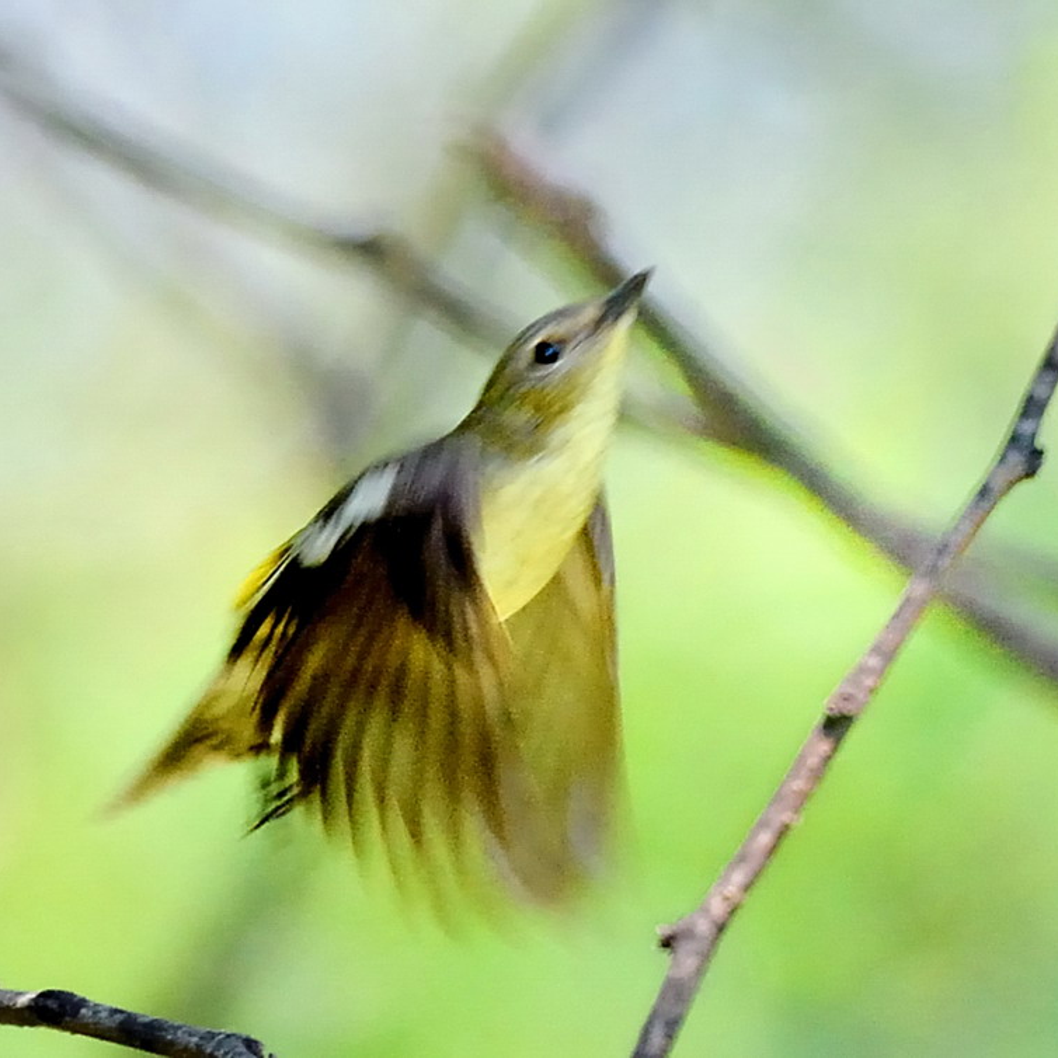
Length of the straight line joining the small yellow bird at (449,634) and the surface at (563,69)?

17.6 cm

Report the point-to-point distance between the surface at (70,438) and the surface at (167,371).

2.5 cm

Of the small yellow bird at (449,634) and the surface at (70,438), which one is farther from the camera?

the surface at (70,438)

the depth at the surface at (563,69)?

46.9 cm

